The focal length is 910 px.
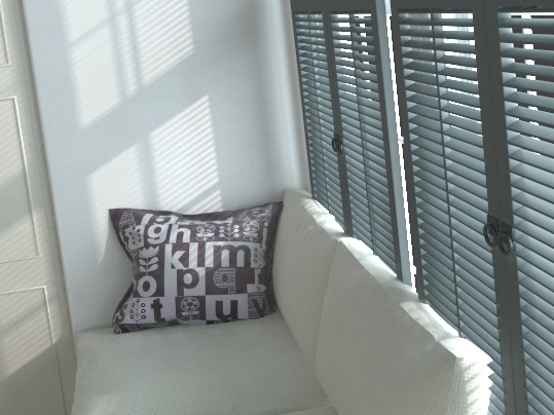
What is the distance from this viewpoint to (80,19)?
8.80ft

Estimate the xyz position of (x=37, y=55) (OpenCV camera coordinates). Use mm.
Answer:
(-721, -455, 2680)

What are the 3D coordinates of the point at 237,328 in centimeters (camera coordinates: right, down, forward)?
(-11, 35, 265)

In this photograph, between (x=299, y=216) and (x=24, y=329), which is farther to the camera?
(x=24, y=329)

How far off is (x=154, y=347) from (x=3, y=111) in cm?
86

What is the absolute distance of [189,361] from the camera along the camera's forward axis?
2.44 meters

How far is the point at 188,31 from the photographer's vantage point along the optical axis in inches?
108

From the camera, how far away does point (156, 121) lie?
2785mm

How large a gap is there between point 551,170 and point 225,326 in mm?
1642

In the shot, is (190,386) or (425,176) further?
(190,386)

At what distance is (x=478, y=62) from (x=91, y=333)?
5.91 ft

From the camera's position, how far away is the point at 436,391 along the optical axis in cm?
153

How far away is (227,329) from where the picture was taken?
265 cm

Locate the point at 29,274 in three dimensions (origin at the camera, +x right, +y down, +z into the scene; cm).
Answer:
(-78, 21, 285)

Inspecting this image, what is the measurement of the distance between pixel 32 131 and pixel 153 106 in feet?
1.26

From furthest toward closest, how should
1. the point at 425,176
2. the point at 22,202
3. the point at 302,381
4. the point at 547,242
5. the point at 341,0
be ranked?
the point at 22,202 → the point at 302,381 → the point at 341,0 → the point at 425,176 → the point at 547,242

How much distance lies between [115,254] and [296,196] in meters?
0.60

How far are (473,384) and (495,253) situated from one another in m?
0.24

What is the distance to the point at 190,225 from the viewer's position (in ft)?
9.03

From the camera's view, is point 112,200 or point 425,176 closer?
point 425,176

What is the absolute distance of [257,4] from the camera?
9.08ft

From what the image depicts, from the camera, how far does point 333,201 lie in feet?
8.03

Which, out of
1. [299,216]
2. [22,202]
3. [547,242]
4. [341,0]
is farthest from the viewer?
[22,202]
